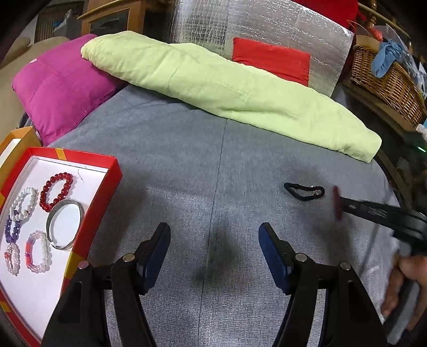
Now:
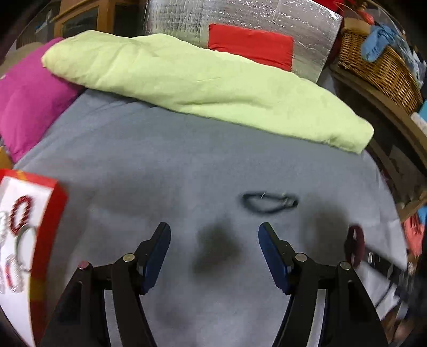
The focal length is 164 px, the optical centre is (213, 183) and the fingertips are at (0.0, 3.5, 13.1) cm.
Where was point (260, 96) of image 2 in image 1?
[288, 108]
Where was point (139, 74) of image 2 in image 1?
[186, 77]
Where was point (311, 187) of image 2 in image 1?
[329, 189]
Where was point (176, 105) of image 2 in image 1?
[217, 110]
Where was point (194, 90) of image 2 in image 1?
[235, 98]
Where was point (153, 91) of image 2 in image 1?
[198, 95]
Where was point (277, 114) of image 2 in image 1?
[301, 124]
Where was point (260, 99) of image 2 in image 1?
[288, 110]
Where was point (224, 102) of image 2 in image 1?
[258, 110]
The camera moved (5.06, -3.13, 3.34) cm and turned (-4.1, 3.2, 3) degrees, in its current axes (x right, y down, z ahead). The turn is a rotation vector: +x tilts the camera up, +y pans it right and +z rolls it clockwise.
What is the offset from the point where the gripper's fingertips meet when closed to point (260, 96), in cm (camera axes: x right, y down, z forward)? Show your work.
Same point in image 1: (288, 108)
Lens distortion: too large to triangulate
Estimated depth ≈ 27.2 cm
Right of the camera ≈ 9.0 cm
Down from the camera ≈ -16.4 cm
From the fingertips = (right, down, depth) - fingertips = (9.0, -16.4, 27.2) - (0.0, 3.5, 13.1) = (9.0, -19.9, 14.1) cm
Between the fingers? no
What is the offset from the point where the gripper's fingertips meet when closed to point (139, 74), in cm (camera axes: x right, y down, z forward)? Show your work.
Same point in image 1: (186, 77)
Lens distortion: too large to triangulate
Estimated depth ≈ 21.5 cm
Right of the camera ≈ -12.7 cm
Down from the camera ≈ -18.8 cm
From the fingertips = (right, down, depth) - fingertips = (-12.7, -18.8, 21.5) - (0.0, 3.5, 13.1) = (-12.7, -22.3, 8.4) cm
Between the fingers? no
